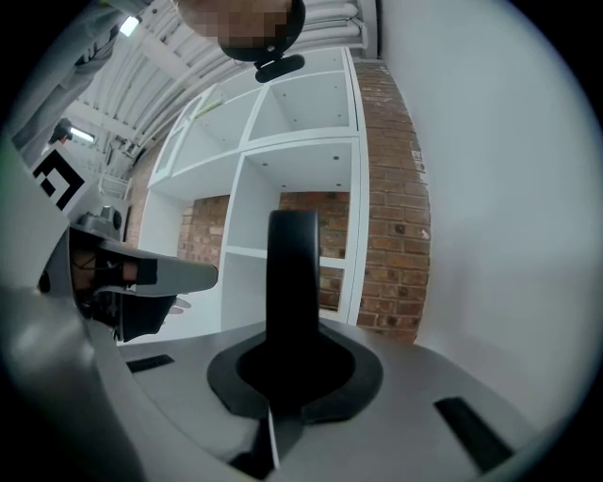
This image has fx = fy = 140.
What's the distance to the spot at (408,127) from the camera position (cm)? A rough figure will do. Approximately 46 cm.
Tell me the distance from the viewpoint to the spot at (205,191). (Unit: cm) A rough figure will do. Approximately 57 cm.
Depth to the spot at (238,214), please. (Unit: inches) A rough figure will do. Approximately 12 in.
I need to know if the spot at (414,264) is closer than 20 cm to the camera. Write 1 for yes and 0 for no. 0
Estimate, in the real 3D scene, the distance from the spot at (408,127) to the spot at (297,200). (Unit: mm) Approximately 638 mm.
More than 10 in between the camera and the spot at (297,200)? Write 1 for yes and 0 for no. 1
